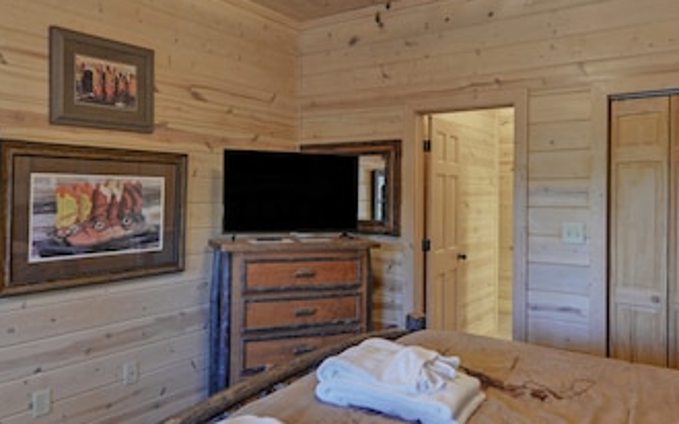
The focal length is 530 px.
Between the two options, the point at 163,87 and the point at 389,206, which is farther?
the point at 389,206

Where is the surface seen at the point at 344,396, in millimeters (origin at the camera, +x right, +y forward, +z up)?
(19, 1587, -544)

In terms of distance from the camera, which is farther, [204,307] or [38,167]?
[204,307]

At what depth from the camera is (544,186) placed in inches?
126

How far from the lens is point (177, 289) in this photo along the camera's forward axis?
333 centimetres

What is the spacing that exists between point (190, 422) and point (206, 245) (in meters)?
2.07

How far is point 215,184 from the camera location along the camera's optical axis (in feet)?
11.6

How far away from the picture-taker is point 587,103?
3035mm

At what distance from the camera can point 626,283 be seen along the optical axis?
9.65 feet

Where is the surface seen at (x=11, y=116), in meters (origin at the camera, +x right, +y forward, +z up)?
(-1.56, 2.59, 0.46)

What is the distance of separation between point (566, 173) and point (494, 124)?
210 centimetres

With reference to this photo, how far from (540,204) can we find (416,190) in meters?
0.87

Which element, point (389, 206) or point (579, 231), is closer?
point (579, 231)

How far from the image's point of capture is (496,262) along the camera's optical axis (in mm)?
5295

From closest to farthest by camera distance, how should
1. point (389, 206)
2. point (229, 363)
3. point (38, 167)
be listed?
point (38, 167) < point (229, 363) < point (389, 206)

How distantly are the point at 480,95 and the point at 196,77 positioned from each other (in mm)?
1819

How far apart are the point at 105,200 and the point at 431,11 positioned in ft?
7.82

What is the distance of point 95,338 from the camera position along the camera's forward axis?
9.57 feet

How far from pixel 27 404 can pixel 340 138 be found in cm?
252

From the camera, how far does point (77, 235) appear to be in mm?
2797

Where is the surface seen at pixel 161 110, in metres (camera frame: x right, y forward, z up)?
(-1.05, 3.19, 0.61)

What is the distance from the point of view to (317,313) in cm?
333

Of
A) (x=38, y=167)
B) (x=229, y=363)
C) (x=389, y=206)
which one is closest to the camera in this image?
(x=38, y=167)
